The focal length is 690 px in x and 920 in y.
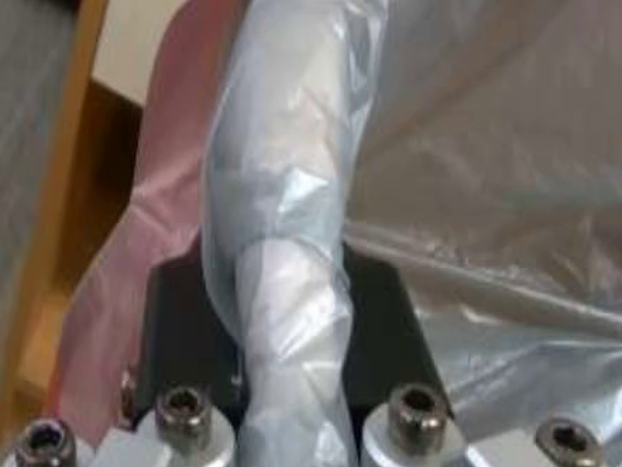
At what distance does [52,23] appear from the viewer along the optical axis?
2.749ft

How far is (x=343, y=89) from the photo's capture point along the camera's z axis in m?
0.095

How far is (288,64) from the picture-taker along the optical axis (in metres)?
0.094

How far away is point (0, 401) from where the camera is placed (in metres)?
0.483

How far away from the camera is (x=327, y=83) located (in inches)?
3.69

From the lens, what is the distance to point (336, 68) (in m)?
0.095

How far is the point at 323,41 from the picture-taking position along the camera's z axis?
0.096 m

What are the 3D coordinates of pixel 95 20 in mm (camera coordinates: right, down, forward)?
(-111, -83, 342)

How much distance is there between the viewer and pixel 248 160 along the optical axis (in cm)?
9.1

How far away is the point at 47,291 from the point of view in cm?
48.7
